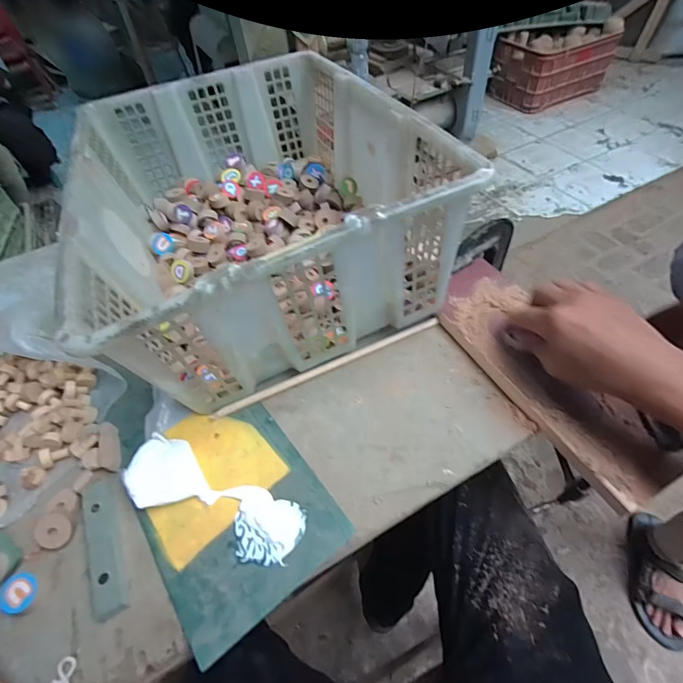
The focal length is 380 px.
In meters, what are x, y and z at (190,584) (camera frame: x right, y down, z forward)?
(-0.123, 0.197, 0.308)

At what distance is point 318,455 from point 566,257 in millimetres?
1672

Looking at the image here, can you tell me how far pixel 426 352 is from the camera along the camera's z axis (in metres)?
0.431

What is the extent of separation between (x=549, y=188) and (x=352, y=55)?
1121mm

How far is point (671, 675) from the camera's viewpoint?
31.82 inches

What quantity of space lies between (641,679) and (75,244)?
127.4 cm

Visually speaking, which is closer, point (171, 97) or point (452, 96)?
point (171, 97)

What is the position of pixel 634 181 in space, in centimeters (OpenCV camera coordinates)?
(144.9, -79.3, 188.0)

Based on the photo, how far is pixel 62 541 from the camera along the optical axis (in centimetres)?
33.2

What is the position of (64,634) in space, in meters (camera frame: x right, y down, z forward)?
(-0.217, 0.229, 0.297)

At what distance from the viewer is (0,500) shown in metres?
0.351

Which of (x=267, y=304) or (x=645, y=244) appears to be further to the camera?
(x=645, y=244)

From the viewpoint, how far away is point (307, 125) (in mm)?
656

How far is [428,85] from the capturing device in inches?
71.56

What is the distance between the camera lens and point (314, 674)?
0.505 meters

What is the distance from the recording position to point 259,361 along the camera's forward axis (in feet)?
1.256

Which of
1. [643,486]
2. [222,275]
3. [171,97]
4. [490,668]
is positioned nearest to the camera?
[222,275]

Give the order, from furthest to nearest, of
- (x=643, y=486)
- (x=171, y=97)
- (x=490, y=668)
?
(x=171, y=97) → (x=490, y=668) → (x=643, y=486)

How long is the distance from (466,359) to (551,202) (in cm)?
177.6

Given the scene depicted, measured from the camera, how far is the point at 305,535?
322mm

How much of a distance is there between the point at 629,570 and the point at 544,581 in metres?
0.749

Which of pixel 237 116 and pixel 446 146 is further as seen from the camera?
pixel 237 116

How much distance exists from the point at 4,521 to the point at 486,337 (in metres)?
0.495
